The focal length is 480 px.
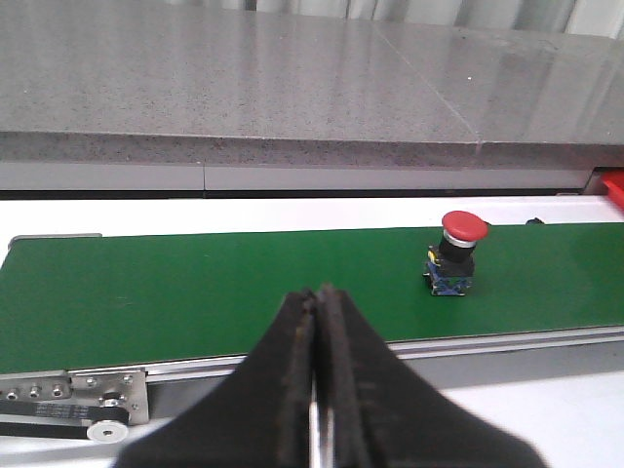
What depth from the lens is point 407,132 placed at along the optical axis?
2.161 ft

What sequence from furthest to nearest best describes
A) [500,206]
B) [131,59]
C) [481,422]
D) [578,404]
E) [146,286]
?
[131,59], [500,206], [578,404], [146,286], [481,422]

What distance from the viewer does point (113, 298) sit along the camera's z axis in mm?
393

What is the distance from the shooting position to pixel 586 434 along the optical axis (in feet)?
1.363

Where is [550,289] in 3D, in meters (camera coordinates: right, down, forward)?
(0.225, 0.073, 0.457)

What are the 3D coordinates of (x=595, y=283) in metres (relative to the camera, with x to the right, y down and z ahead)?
(0.276, 0.069, 0.471)

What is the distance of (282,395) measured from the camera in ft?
0.224

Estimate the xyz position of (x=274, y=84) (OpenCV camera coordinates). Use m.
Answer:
(-0.060, -0.202, 0.753)

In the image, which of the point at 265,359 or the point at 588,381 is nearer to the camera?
the point at 265,359

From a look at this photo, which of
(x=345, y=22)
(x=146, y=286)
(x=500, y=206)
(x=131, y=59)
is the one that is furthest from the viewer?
(x=345, y=22)

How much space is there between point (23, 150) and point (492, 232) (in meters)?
0.543

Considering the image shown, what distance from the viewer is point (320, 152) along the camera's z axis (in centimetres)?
62.7

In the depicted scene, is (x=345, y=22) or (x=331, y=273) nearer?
(x=331, y=273)

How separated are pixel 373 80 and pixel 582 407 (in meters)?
0.573

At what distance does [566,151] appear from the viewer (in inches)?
27.15

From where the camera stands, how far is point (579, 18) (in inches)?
50.95

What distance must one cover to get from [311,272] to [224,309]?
89mm

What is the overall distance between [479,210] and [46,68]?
65.9 centimetres

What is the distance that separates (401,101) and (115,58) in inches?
18.08

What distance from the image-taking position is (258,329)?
0.381m

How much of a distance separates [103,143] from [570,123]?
670 mm

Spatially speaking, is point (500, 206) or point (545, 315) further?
point (500, 206)

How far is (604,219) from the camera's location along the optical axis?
0.700 m
